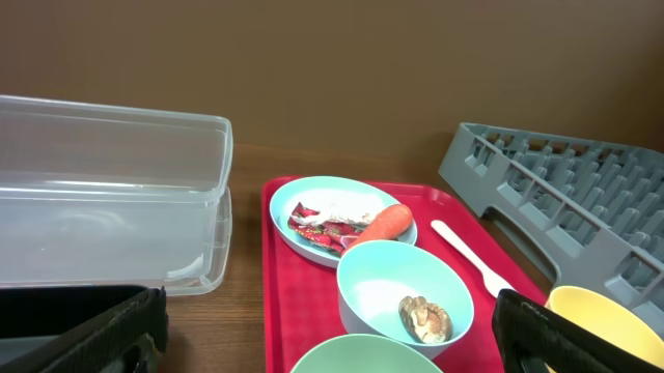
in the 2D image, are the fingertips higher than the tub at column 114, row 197 no
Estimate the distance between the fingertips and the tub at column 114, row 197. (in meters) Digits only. 0.391
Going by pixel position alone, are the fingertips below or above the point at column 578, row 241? below
